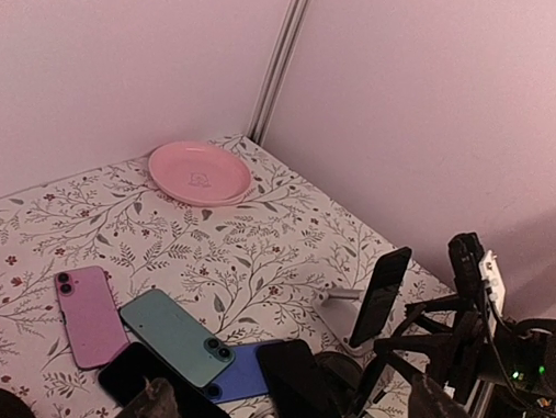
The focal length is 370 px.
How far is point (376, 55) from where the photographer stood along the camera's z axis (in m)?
0.683

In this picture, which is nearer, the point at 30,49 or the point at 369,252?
the point at 30,49

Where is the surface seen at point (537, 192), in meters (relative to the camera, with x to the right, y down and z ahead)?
(0.463, -0.030, 0.556)

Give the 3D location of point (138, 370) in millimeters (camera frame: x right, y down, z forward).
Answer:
(-154, 176, 367)

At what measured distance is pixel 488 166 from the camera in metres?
0.605

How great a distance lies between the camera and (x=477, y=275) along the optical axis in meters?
0.274

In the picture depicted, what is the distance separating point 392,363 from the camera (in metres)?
0.318

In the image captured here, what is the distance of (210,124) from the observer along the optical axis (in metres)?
0.806

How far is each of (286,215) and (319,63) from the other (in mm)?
345

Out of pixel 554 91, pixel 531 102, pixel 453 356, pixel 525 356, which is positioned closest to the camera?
pixel 525 356

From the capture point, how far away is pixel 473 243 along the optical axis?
27.7 cm

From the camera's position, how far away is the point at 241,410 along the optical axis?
0.383m

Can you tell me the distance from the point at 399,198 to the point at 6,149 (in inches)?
28.69

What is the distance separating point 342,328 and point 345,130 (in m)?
0.435

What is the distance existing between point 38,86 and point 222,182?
1.242 ft

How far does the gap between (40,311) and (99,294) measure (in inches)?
3.24

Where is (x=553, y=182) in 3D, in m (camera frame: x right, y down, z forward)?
(0.482, -0.047, 0.533)

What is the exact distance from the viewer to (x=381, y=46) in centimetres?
67.0

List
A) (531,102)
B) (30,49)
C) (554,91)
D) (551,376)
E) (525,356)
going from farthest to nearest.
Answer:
(531,102)
(554,91)
(30,49)
(525,356)
(551,376)

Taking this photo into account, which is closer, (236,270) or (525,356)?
(525,356)

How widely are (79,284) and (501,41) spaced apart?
0.754 meters

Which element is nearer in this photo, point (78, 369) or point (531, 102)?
point (78, 369)

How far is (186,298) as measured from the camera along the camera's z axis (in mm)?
485
